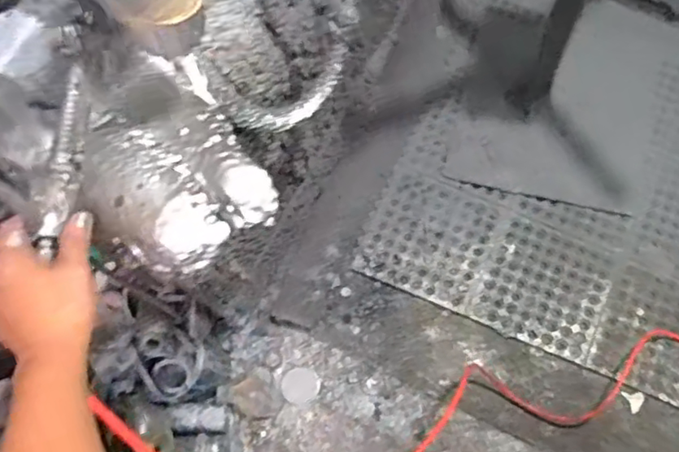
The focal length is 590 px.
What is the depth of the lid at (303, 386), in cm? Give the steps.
Edge pixels: (280, 386), (320, 386)
Real size ≈ 9.7 cm
Size in the image = 320 - 280 = 40 px
Distance from the camera = focal length · real size / size in the image = 590 · 9.7 / 40 = 143.1 cm
